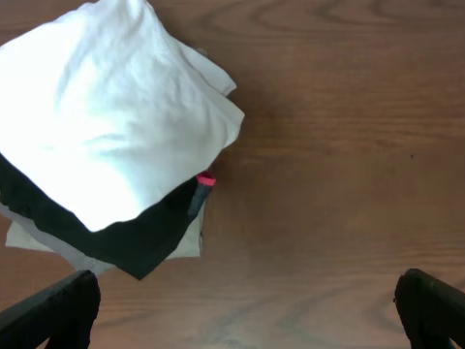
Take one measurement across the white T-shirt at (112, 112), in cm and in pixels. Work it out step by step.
True size ≈ 18.1 cm
Edge pixels: (31, 31), (182, 182)
Size in pixels = √((182 − 31)² + (182 − 31)²) = 214 px
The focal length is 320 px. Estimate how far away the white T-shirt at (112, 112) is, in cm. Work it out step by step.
Distance from the camera = focal length × true size / size in pixels = 320 × 18.1 / 214 = 27.1 cm
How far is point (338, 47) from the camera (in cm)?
50.7
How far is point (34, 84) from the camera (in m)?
0.262
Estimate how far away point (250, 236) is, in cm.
42.7
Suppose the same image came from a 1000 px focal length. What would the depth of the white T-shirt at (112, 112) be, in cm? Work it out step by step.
Distance from the camera = focal length × true size / size in pixels = 1000 × 18.1 / 214 = 84.6 cm
